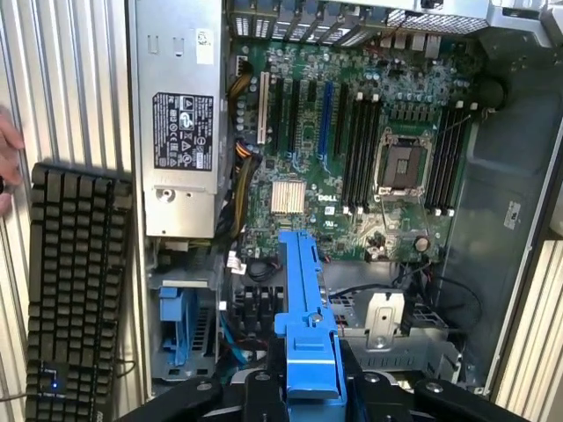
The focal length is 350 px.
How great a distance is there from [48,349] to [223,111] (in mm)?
454

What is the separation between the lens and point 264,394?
0.089 meters

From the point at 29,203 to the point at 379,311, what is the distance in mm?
503

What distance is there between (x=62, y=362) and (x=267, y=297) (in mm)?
345

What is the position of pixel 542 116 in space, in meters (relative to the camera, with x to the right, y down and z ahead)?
(0.276, -0.104, 0.362)

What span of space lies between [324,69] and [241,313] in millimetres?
334

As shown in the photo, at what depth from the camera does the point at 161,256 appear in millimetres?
363

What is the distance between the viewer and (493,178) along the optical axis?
0.438 metres

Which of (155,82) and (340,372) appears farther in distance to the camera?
(155,82)

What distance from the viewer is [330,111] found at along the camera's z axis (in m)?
0.452

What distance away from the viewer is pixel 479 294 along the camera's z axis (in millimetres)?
449

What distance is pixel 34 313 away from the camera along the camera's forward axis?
0.491 metres

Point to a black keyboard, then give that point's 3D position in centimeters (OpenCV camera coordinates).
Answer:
(75, 290), at (-29.2, 10.7, 48.8)

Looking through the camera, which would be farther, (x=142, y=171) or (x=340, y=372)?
(x=142, y=171)

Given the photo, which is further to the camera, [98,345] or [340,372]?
[98,345]

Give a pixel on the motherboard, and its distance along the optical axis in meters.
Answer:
[352,149], 0.471 meters

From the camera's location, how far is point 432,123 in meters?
0.474

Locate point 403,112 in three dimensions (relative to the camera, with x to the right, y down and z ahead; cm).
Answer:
(16.3, -13.6, 46.0)

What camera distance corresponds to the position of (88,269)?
48.1cm
